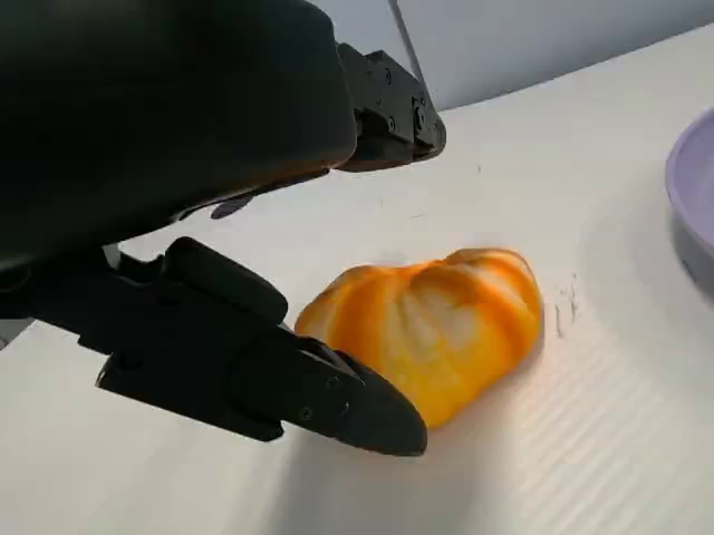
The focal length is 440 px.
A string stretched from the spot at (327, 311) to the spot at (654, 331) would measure 0.124 m.
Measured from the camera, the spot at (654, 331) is 0.165 m away.
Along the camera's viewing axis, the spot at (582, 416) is 0.149 m out.
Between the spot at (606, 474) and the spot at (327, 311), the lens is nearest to the spot at (606, 474).
